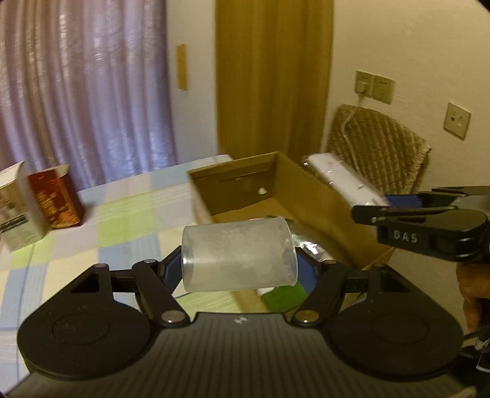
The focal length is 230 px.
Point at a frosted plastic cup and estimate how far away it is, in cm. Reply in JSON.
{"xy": [240, 256], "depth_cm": 12.9}
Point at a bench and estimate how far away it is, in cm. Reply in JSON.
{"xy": [92, 233], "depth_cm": 45.7}
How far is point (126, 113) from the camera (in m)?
1.260
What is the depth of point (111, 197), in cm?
57.2
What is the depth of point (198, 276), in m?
0.125
